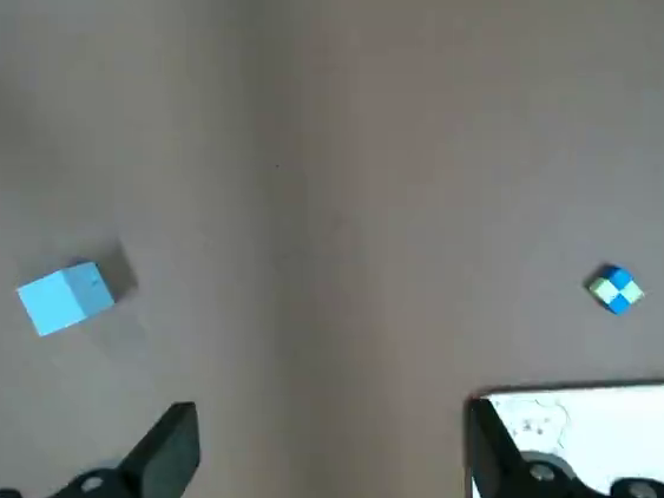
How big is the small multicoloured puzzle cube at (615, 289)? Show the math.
Real size ≈ 4.4 cm
Edges: (602, 303), (630, 275)
Apparent size = sqrt((630 - 602)^2 + (303 - 275)^2) = 40 px
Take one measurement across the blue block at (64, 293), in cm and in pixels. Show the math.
Real size ≈ 6.0 cm
Edges: (55, 273), (77, 322)
Apparent size = sqrt((77 - 55)^2 + (322 - 273)^2) = 54 px
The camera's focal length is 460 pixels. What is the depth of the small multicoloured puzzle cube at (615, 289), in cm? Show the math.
Depth = focal length * real size / apparent size = 460 * 4.4 / 40 = 50.6 cm
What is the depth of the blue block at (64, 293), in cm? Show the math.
Depth = focal length * real size / apparent size = 460 * 6.0 / 54 = 51.1 cm
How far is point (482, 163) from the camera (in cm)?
53.1
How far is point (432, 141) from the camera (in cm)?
52.9
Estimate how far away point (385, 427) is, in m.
0.58
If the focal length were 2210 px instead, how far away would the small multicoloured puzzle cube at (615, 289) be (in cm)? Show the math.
Depth = focal length * real size / apparent size = 2210 * 4.4 / 40 = 243.1 cm
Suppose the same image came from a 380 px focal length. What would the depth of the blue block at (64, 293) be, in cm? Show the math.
Depth = focal length * real size / apparent size = 380 * 6.0 / 54 = 42.2 cm
